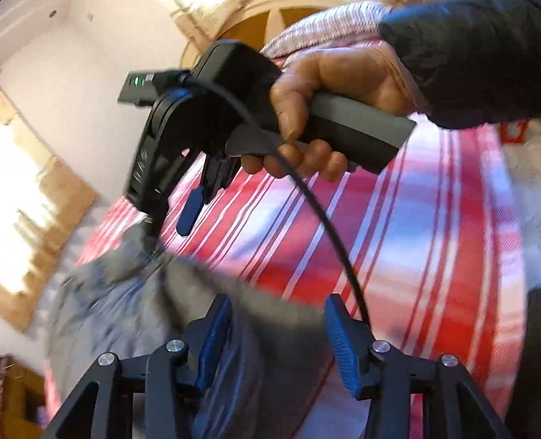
Q1. Locate the red plaid bed with one point.
A1. (412, 248)

